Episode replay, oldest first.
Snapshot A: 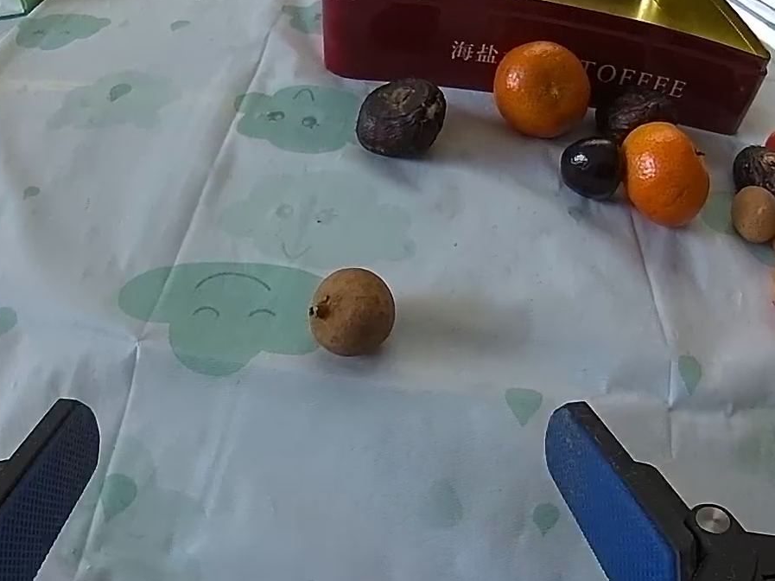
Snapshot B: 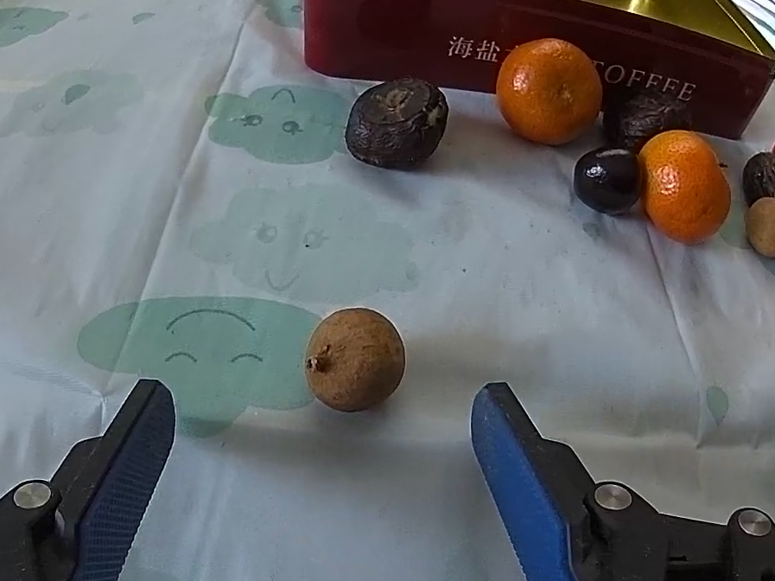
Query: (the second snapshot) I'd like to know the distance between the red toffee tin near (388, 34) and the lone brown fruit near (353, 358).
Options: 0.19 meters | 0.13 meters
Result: 0.13 meters
